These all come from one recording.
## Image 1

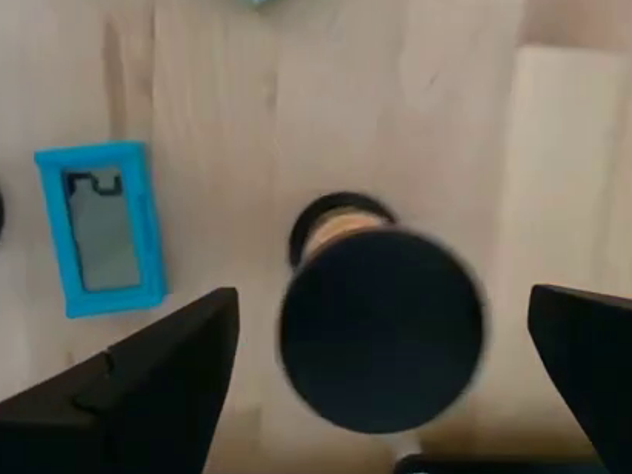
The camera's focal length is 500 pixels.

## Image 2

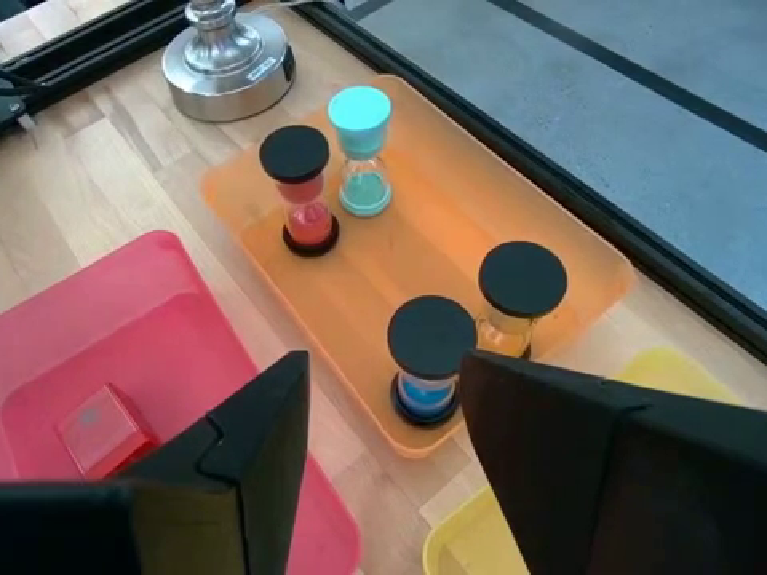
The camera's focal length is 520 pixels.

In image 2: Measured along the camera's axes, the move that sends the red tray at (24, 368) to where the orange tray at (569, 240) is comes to 16.2 inches to the right, 3.8 inches up and 1.0 inches forward.
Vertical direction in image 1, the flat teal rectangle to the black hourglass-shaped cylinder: down.
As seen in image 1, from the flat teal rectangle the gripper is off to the right.
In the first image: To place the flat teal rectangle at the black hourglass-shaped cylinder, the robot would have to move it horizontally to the right in the image.
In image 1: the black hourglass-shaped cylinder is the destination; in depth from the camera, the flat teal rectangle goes closer
